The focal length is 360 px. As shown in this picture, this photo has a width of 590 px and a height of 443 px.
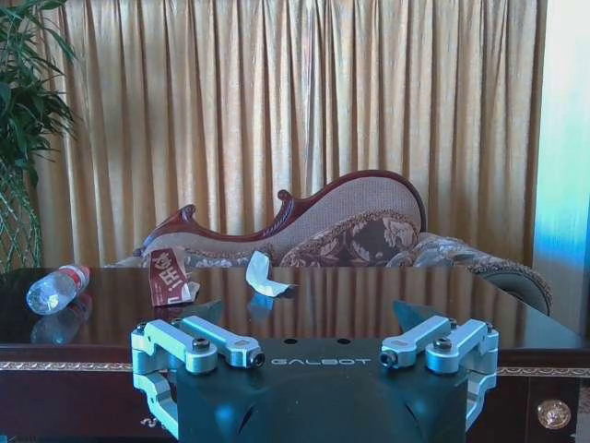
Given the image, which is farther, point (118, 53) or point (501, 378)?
point (118, 53)

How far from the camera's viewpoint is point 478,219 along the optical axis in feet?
8.533

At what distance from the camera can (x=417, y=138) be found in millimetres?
2581

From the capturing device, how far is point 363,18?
2.510 m

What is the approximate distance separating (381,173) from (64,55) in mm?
2365

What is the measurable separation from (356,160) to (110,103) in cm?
183.1

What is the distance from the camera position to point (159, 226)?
213.5 cm

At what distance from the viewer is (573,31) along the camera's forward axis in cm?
186.8

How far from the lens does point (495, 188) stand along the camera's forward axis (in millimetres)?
2610

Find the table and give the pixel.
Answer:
(387,299)

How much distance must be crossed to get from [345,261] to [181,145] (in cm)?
154.4

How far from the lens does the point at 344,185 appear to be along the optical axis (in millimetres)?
2078

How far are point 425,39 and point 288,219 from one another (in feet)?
5.335

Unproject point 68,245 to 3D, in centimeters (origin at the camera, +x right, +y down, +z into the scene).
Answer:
(-168.8, 16.6, 271.3)

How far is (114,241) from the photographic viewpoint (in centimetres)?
271.6

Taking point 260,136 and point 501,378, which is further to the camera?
point 260,136

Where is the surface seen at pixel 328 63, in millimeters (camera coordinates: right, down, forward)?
(263, -1128, 2536)

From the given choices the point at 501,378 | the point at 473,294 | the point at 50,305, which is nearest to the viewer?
the point at 501,378
